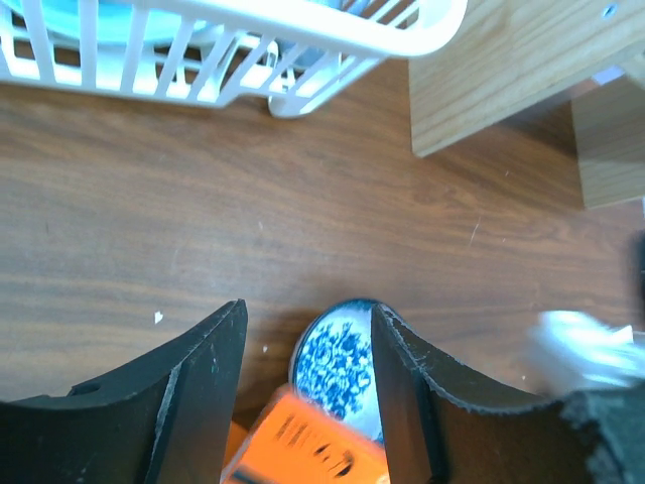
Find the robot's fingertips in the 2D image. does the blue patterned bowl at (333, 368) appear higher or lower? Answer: Lower
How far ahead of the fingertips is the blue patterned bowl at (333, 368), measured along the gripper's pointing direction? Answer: 6.6 cm
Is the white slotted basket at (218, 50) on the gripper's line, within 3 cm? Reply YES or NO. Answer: NO
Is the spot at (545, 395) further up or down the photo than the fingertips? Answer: Down
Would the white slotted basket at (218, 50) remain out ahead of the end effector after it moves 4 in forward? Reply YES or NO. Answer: YES
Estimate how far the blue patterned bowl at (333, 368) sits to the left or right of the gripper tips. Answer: Right by 1.2 cm
